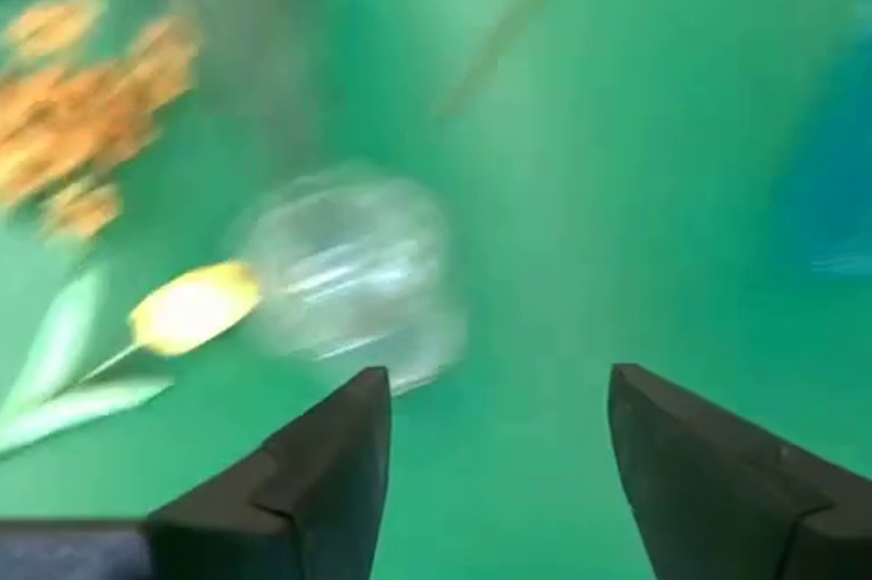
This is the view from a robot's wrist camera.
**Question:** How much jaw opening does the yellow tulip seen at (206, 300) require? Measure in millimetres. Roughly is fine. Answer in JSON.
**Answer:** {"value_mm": 33}

